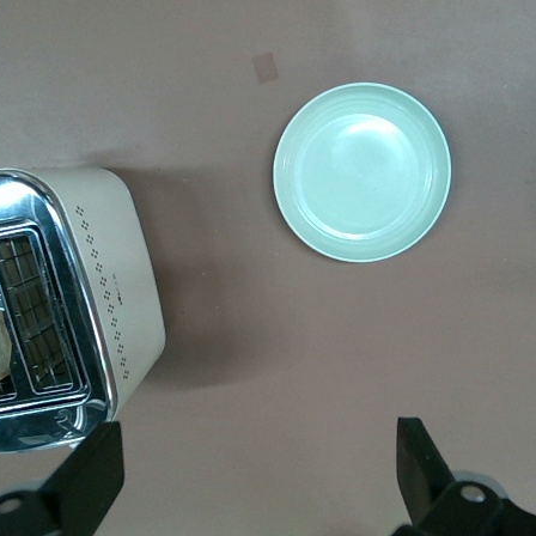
The physical width of the mint-green plate at column 361, row 170 comes out to 19.9 centimeters.
In the real scene, the toaster at column 53, row 237 and the mint-green plate at column 361, row 170 are separated by 32.8 centimeters, point to point.
